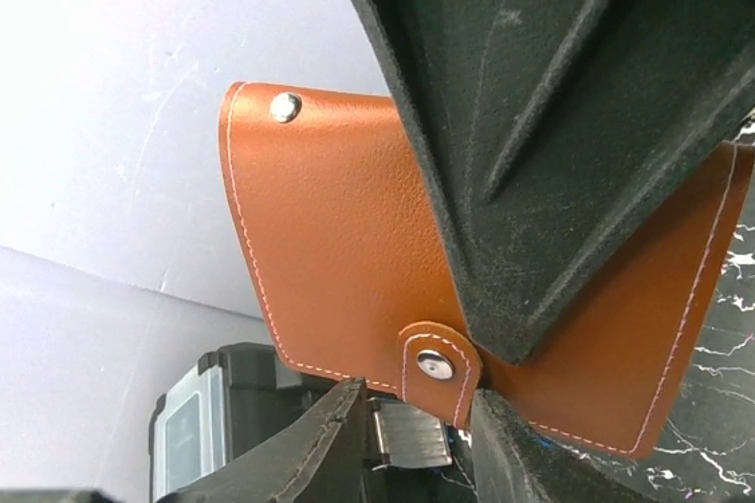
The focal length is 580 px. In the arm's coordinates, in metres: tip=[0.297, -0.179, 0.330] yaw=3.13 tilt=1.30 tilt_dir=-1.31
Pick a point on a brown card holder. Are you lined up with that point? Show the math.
Brown card holder: at (329, 207)
Spot straight below the gripper: (414, 396)
Offset right in the picture ~ 0.015 m (measured parallel to the ground, though from here the point appears left of the landing spot)
Offset up in the picture ~ 0.032 m
Picture right, in the arm's axes = (cos(yaw), sin(yaw)) = (cos(3.13), sin(3.13)) = (-1.000, 0.012)
Picture up, in the arm's axes = (-sin(yaw), cos(yaw)) = (-0.012, -1.000)
Move = offset right * picture right + offset up * picture up = 0.015 * (-1.000, 0.012) + 0.032 * (-0.012, -1.000) = (-0.015, -0.032) m
New position = tip + move = (0.297, -0.179) + (-0.015, -0.032) = (0.282, -0.211) m
Distance to move = sqrt((-0.015)**2 + (-0.032)**2) = 0.035 m
Lined up (within 0.02 m)? 0.035 >= 0.02, so no
